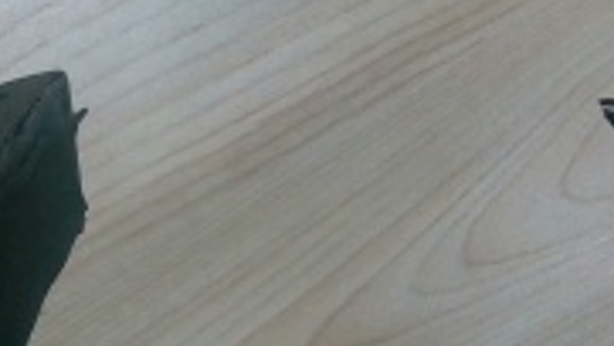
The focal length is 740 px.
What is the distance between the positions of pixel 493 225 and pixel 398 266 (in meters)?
0.027

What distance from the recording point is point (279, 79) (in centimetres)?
19.5

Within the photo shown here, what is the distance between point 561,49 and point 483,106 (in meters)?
0.026

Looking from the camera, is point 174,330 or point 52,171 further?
point 174,330

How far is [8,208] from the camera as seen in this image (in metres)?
0.083

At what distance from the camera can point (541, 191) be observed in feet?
0.635

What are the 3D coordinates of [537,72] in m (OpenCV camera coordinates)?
(0.061, -0.027, 0.194)

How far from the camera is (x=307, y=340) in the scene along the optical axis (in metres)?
0.194

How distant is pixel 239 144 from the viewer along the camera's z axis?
0.638ft

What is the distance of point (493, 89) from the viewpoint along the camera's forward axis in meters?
0.194

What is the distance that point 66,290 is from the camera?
0.637 ft

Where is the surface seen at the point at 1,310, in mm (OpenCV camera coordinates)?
(-34, 15, 82)

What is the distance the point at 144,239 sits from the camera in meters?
0.194

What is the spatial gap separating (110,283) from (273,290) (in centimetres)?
4.3

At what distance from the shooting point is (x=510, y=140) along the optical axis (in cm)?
19.4

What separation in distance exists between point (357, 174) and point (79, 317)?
0.082m

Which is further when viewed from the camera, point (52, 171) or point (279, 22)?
point (279, 22)

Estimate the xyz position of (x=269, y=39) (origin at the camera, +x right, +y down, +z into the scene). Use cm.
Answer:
(-1.0, -3.6, 19.5)

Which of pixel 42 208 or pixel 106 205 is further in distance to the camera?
pixel 106 205

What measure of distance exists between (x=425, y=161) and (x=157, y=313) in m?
0.080

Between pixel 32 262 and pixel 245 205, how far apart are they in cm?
10.5
